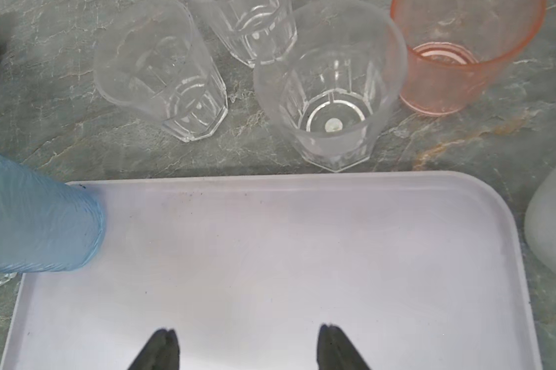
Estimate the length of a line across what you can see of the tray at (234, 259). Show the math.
Real span ≈ 38.6 cm
Opposite edges: (14, 312), (530, 312)
Span in pixels = 530 - 14 = 516 px
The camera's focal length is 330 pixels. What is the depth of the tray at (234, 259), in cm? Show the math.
Depth = focal length * real span / span in pixels = 330 * 38.6 / 516 = 24.7 cm
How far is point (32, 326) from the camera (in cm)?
29.6
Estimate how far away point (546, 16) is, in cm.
24.3
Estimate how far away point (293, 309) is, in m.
0.233
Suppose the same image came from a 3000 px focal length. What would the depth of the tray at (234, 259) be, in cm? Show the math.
Depth = focal length * real span / span in pixels = 3000 * 38.6 / 516 = 224.4 cm
